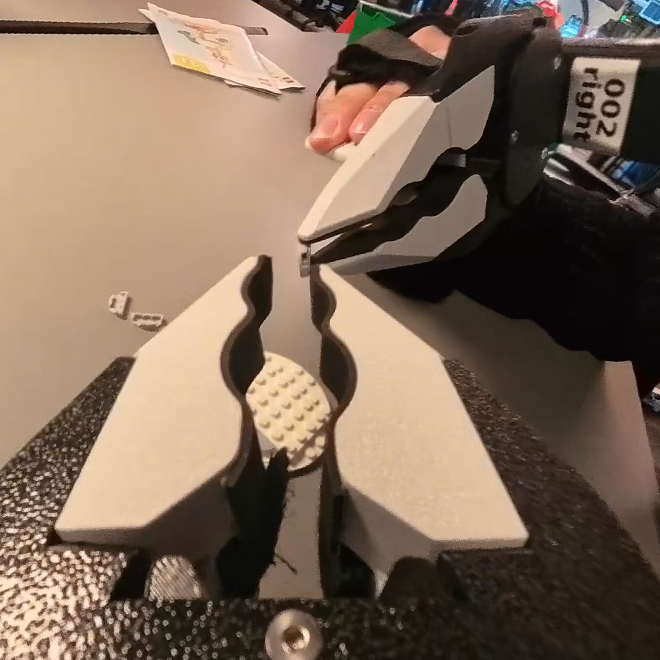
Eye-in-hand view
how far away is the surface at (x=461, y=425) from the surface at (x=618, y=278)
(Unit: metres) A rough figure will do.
About 0.36 metres, straight-line.
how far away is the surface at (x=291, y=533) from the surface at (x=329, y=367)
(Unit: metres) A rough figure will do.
About 0.11 metres, straight-line.
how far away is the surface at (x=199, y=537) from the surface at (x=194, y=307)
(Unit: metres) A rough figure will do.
About 0.06 metres, straight-line.
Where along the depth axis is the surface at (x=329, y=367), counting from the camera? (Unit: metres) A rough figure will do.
I'd say 0.11 metres.
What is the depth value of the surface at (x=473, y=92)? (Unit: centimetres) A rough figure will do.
Roughly 17 centimetres from the viewpoint.
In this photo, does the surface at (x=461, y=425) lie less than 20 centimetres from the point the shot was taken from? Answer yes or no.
yes
